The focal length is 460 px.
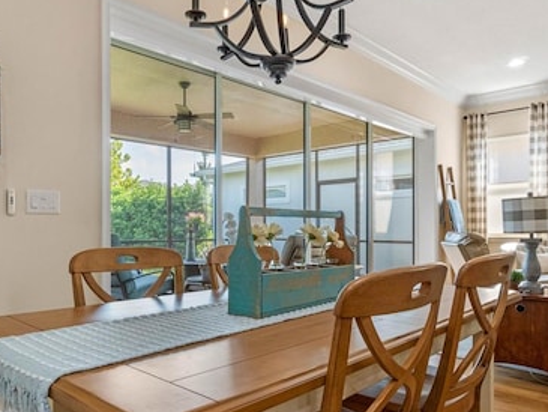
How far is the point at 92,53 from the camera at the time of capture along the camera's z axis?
2468 mm

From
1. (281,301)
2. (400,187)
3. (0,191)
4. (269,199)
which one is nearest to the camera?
(281,301)

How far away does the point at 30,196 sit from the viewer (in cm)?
220

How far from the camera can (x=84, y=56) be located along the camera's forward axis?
244 centimetres

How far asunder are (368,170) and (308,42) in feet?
10.9

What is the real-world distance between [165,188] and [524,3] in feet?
10.4

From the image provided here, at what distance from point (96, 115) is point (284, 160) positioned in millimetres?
2078

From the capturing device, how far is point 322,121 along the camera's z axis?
181 inches

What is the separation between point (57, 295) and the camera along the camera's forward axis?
2277mm

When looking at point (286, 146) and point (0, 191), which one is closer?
point (0, 191)

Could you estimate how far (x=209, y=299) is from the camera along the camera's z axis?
1677mm

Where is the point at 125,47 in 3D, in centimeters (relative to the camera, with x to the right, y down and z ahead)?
(-95, -101, 292)

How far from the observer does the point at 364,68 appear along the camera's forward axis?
4603 millimetres

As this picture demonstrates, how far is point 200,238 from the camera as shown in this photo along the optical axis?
3.32 m

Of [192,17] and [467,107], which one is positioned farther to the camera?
[467,107]

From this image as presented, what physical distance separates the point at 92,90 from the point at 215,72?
1.18m

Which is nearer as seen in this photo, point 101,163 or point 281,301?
point 281,301

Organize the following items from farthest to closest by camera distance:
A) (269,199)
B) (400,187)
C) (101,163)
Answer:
(400,187) > (269,199) > (101,163)

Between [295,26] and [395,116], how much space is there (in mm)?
1764

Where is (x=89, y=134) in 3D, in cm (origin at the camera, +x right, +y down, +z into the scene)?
(-100, -38, 244)

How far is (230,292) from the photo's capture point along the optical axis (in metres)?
1.41

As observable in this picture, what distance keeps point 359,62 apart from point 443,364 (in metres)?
3.73

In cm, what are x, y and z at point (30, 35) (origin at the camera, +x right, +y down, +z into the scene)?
(-120, -84, 224)
